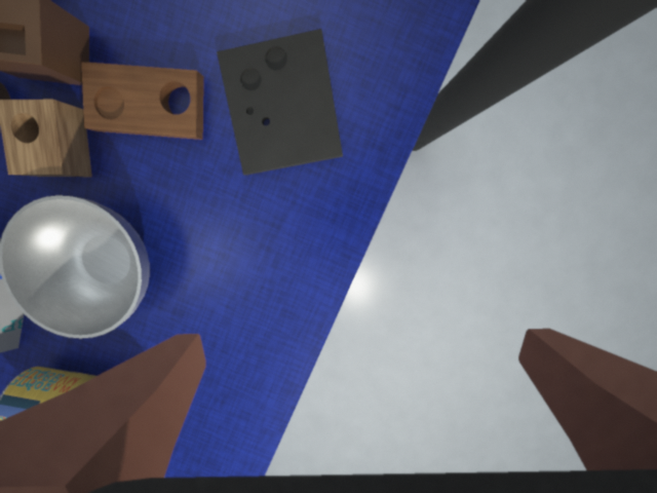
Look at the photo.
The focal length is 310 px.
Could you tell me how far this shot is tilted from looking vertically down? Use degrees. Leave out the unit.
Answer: 10
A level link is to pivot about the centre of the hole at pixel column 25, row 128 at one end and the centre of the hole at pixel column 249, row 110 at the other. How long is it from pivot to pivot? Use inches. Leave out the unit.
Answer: 7.5
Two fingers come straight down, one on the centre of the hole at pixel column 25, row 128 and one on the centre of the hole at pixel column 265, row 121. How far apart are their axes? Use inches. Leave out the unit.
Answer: 8.0
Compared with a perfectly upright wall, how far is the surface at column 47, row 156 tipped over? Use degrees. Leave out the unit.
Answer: 90
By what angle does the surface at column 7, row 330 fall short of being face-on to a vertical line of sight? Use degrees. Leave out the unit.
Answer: 70
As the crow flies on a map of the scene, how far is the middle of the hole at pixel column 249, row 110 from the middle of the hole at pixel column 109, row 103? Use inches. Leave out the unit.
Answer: 5.0
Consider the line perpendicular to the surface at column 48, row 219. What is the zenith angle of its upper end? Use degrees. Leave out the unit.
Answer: 59
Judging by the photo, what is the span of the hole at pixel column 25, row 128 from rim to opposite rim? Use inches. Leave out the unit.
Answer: 1.0
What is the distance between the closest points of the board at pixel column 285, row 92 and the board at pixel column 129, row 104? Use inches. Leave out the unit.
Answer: 0.7
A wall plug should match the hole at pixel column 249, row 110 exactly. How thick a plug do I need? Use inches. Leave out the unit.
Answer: 0.3
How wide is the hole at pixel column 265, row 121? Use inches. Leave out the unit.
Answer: 0.3
